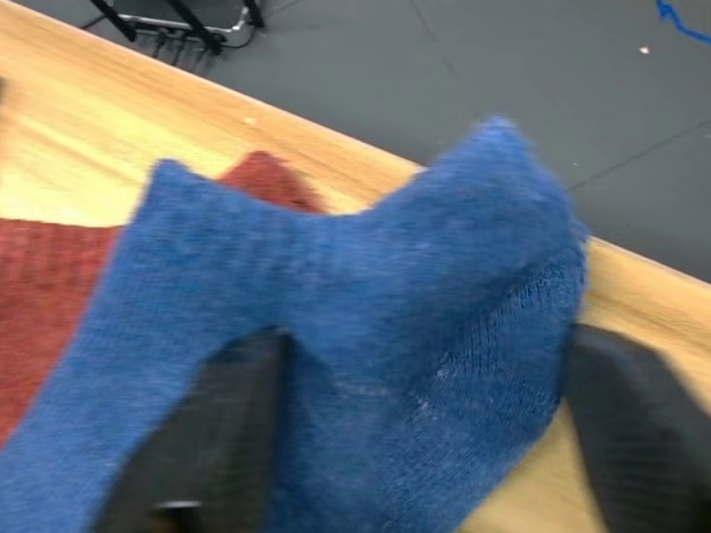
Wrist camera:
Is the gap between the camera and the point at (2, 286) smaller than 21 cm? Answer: yes
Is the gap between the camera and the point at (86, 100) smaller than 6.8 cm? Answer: no
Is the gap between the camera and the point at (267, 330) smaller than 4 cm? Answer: no
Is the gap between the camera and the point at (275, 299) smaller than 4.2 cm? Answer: no
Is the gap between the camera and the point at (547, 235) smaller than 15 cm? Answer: yes
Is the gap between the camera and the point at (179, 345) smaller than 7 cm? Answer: no
